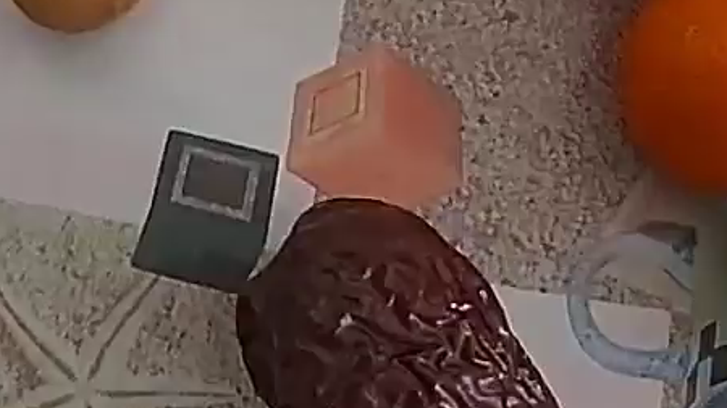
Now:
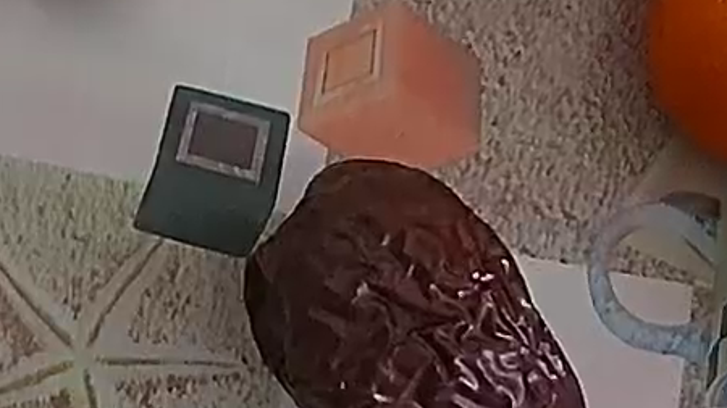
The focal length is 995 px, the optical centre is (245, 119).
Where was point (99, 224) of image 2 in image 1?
[98, 263]
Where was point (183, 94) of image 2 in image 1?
[176, 138]
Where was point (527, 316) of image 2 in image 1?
[505, 343]
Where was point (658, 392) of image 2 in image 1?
out of view
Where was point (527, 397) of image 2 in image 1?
out of view
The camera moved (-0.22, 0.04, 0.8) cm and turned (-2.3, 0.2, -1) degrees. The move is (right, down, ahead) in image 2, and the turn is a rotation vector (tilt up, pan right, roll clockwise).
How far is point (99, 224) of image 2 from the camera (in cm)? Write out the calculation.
Match in image 1: (98, 263)
Lens distortion: small
Corrected for the turn = (98, 263) rotated by (2.3, -0.2, 1) degrees = (93, 220)
Parallax in x = 93 - 99 = -6 px, too small to triangulate
Depth by eye ≈ 15.5 cm
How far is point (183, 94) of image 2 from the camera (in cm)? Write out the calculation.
Match in image 1: (176, 138)
Lens distortion: small
Corrected for the turn = (176, 138) rotated by (2.3, -0.2, 1) degrees = (173, 97)
Parallax in x = 173 - 183 = -10 px
Pixels from centre = 173 - 245 = -72 px
Depth = (focal length · move right - pixels from centre · move ahead) / parallax = (995 · (-0.22) - (-72) · 0.8) / (-10) = (-218.9 - (-57.6)) / (-10) = -161.3 / (-10) = 16.1 cm
